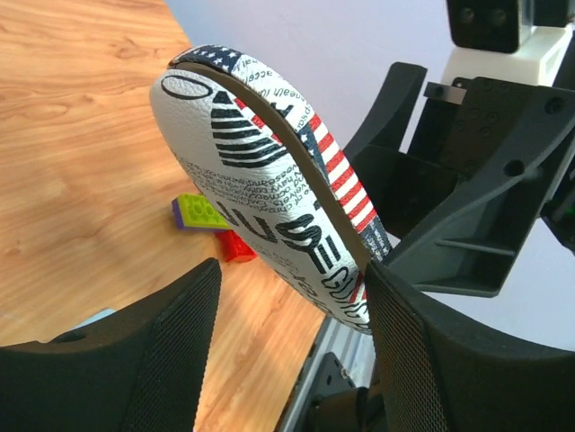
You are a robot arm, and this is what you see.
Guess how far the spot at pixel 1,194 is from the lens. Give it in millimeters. about 274 millimeters
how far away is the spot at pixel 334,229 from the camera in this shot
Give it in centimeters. about 13.0 centimeters
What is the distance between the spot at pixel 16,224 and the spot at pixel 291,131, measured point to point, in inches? about 10.0 inches
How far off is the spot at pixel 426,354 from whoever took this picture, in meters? about 0.077 meters
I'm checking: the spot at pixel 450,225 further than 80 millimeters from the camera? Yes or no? yes
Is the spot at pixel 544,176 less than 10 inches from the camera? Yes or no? yes
